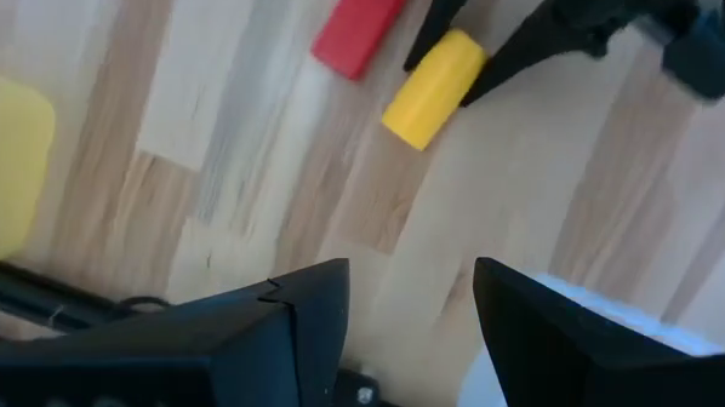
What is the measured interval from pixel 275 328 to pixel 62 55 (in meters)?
0.27

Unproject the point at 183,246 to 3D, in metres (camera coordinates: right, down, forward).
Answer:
(-0.116, 0.028, 0.258)

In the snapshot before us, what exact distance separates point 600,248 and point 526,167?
72 mm

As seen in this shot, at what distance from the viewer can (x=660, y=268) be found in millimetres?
244

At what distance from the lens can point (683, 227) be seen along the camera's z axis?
24.0 cm

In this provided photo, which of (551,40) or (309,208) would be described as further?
(309,208)

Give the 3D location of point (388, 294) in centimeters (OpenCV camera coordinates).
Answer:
(1.7, 6.0, 25.5)

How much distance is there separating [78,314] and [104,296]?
1.7 cm

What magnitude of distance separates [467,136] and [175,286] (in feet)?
0.70

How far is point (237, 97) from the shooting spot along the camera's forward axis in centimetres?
24.2

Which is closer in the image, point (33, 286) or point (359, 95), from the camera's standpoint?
point (359, 95)

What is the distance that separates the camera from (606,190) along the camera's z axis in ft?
0.78

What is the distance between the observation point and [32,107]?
242 mm

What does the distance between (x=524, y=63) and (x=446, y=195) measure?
0.09 metres

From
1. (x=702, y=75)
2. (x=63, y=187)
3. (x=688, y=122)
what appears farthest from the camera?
(x=63, y=187)

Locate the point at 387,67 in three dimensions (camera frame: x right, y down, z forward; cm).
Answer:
(1.5, -8.1, 23.5)

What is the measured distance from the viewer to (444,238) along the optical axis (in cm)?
24.8

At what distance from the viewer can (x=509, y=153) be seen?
0.782 feet

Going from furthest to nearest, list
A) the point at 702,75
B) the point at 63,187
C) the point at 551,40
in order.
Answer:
the point at 63,187 → the point at 551,40 → the point at 702,75

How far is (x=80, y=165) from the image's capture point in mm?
254

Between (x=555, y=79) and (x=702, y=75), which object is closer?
(x=702, y=75)

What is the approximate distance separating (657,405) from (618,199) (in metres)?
0.23

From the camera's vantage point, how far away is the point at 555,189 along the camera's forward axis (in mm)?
240
